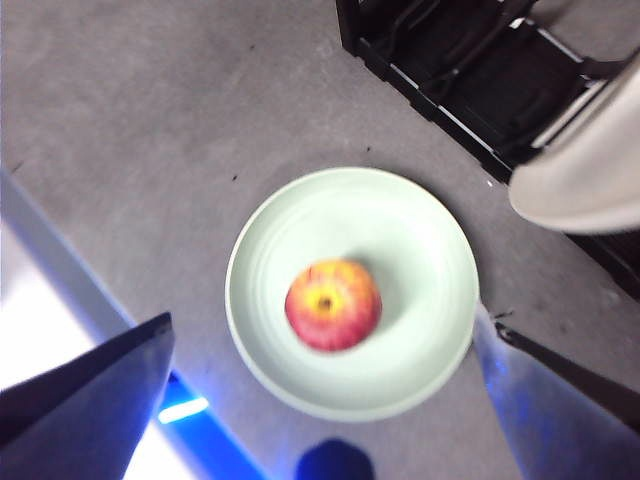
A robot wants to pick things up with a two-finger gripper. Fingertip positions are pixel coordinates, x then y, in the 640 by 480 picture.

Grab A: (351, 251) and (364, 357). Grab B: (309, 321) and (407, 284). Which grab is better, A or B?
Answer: A

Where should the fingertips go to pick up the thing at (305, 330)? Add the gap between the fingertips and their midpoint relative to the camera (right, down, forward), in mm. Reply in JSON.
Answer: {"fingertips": [[320, 249], [348, 364]], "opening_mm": 88, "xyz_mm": [5, 51, 340]}

